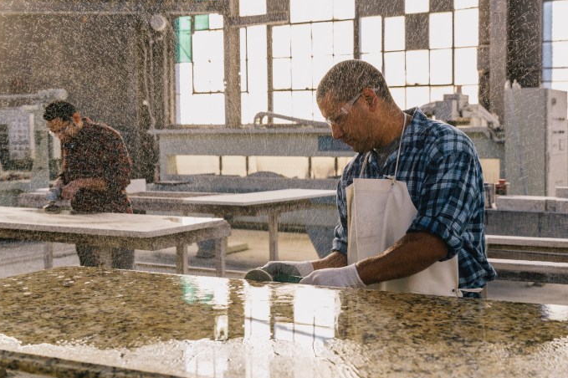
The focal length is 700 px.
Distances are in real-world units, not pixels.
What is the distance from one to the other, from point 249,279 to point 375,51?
899cm

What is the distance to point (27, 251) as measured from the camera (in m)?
7.67

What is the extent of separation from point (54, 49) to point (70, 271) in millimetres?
10576

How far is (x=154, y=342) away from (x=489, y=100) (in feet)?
28.9

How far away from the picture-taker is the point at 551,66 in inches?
369

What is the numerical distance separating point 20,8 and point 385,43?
5406mm

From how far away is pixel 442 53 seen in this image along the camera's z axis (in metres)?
9.74

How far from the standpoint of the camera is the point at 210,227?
397 cm

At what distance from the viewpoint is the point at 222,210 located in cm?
512

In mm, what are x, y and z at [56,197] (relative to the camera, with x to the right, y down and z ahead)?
(-1499, 58, 4660)

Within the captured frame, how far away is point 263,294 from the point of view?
4.72 ft

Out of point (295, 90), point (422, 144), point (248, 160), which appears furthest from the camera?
point (295, 90)

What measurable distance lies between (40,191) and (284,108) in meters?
5.23

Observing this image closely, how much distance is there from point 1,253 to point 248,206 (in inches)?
144

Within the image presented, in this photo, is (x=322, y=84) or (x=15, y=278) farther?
(x=322, y=84)

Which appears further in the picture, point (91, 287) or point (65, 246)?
point (65, 246)

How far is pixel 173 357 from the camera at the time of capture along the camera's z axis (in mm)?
1017

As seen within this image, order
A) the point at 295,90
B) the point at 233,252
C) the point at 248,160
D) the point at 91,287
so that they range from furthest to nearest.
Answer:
the point at 295,90 → the point at 248,160 → the point at 233,252 → the point at 91,287

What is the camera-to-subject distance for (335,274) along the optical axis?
5.81ft

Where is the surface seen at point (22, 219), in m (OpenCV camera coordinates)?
(-1.58, 0.18, 4.26)

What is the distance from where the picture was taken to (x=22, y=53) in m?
11.5

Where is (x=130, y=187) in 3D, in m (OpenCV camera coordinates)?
(-1.38, -0.01, 6.38)

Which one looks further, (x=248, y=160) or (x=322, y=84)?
(x=248, y=160)
